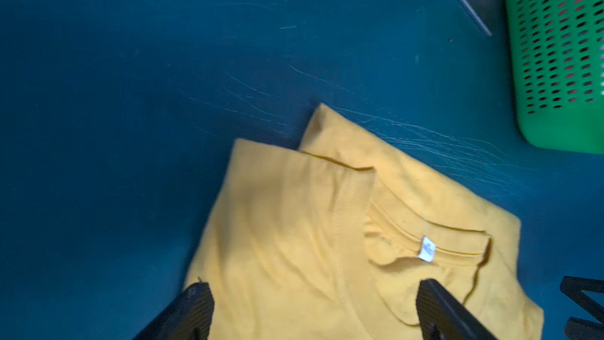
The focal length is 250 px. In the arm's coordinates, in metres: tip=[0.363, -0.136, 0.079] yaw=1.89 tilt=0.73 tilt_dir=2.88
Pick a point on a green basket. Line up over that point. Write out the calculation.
Green basket: at (572, 38)
Spot straight below the gripper: (272, 237)
Offset right in the image ≈ 0.254 m
Offset up in the image ≈ 0.146 m
Image right, in the arm's axes = (cos(yaw), sin(yaw)) = (cos(1.89), sin(1.89)) = (-0.314, 0.949)
Image up, in the arm's axes = (-sin(yaw), cos(yaw)) = (-0.949, -0.314)
Move = offset right × image right + offset up × image up = 0.254 × (-0.314, 0.949) + 0.146 × (-0.949, -0.314) = (-0.218, 0.195) m
New position = tip + move = (0.363, -0.136) + (-0.218, 0.195) = (0.145, 0.059) m
Length of the move = √((-0.218)² + 0.195²) = 0.292 m
Already lined up (within 0.02 m)? 0.292 ≥ 0.02, so no
